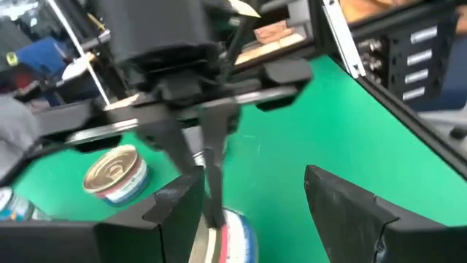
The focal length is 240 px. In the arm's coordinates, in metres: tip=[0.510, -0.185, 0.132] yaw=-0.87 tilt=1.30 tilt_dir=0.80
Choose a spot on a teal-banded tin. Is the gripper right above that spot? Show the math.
Teal-banded tin: pixel (18, 210)
Going straight down, the gripper lands: below the picture
Gap right in the picture ≈ -0.342 m
Gap up in the picture ≈ 0.111 m
Picture right, in the arm's axes = (cos(yaw), sin(yaw)) = (cos(-0.87), sin(-0.87)) = (0.645, -0.764)
Picture up, in the arm's axes = (-sin(yaw), cos(yaw)) = (0.764, 0.645)
Move = gap right × picture right + gap up × picture up = -0.342 × (0.645, -0.764) + 0.111 × (0.764, 0.645) = (-0.136, 0.333) m
Goal = tip + move = (0.510, -0.185) + (-0.136, 0.333) = (0.374, 0.148) m
Length of the move = √((-0.136)² + 0.333²) = 0.360 m
Lined up (within 0.02 m)? 0.360 ≥ 0.02, so no
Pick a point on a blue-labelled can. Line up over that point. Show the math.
Blue-labelled can: pixel (117, 177)
Going straight down, the gripper lands: below the picture
Gap right in the picture ≈ -0.215 m
Gap up in the picture ≈ 0.145 m
Picture right, in the arm's axes = (cos(yaw), sin(yaw)) = (cos(-0.87), sin(-0.87)) = (0.645, -0.764)
Picture up, in the arm's axes = (-sin(yaw), cos(yaw)) = (0.764, 0.645)
Move = gap right × picture right + gap up × picture up = -0.215 × (0.645, -0.764) + 0.145 × (0.764, 0.645) = (-0.028, 0.258) m
Goal = tip + move = (0.510, -0.185) + (-0.028, 0.258) = (0.482, 0.073) m
Length of the move = √((-0.028)² + 0.258²) = 0.260 m
Already lined up (within 0.02 m)? 0.260 ≥ 0.02, so no
